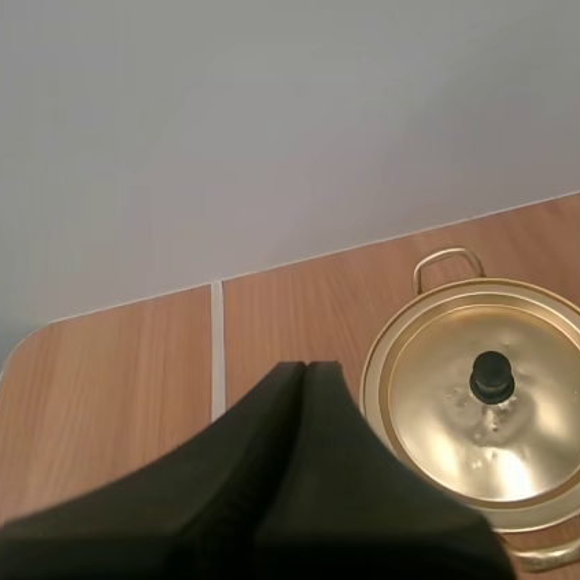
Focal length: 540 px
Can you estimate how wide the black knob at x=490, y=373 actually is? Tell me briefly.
Best guess: 2.6 cm.
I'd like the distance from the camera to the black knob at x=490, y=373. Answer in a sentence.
I'd estimate 32.1 cm.
